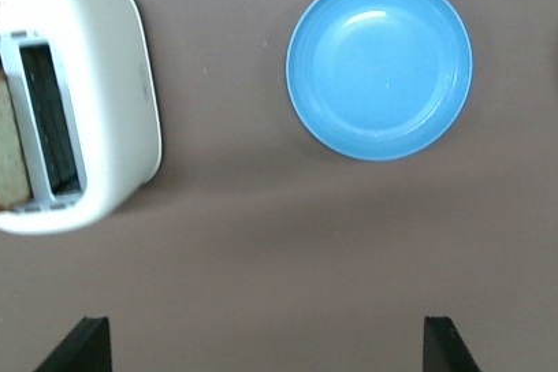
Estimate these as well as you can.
Viewed through the wrist-mounted camera, the blue plate at [379, 67] is displaced vertically from the gripper's boresight by 9.1 centimetres up.
Right now, the white toaster at [114, 88] is 35.6 centimetres from the gripper tips.
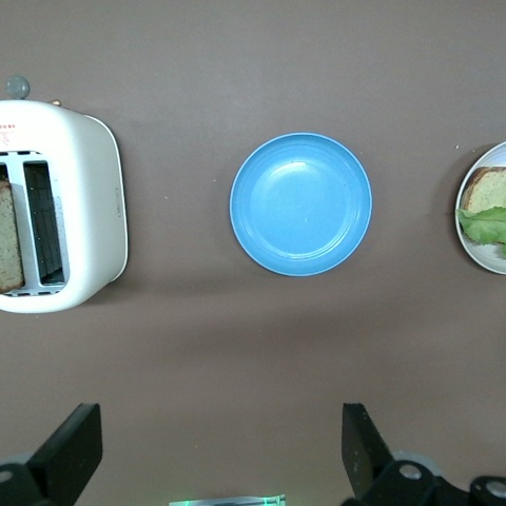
Viewed through the wrist-mounted camera, the white toaster at [92, 200] is displaced vertically from the gripper's boresight by 9.9 centimetres up.
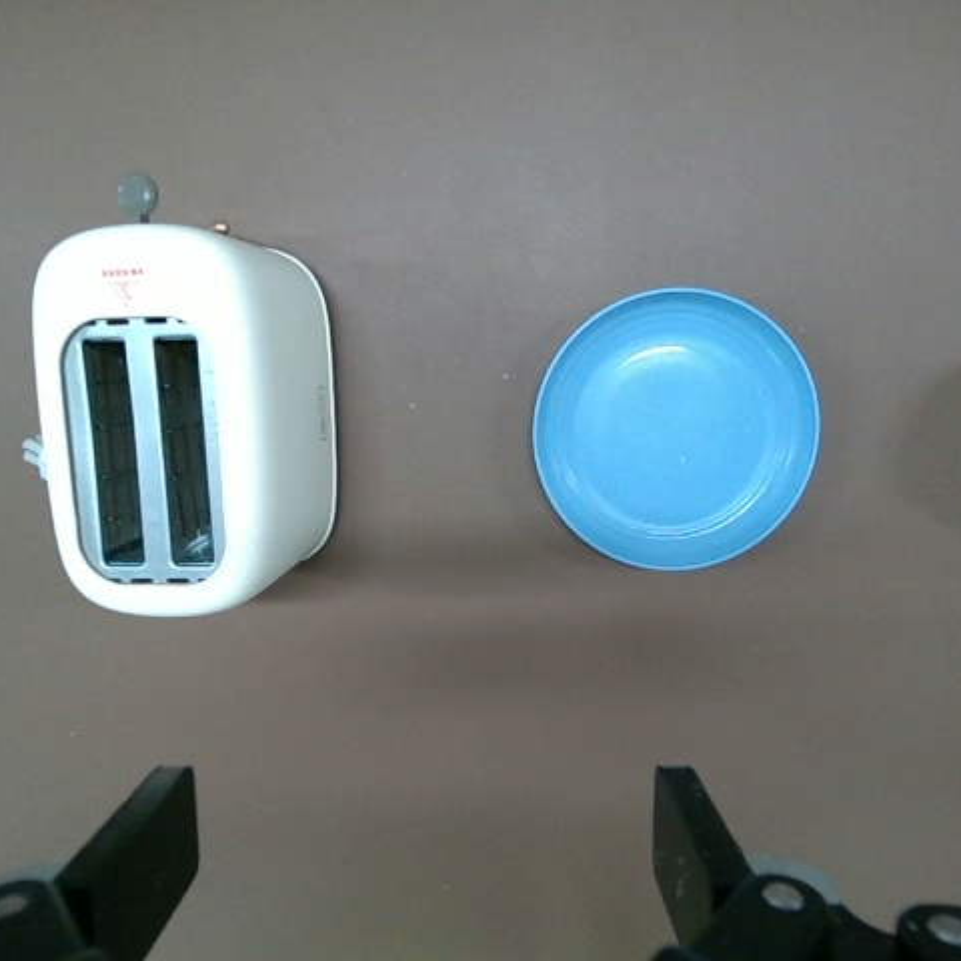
Viewed through the wrist-mounted camera, the toaster at [185, 417] is displaced vertically from the gripper's boresight by 7.9 centimetres up.
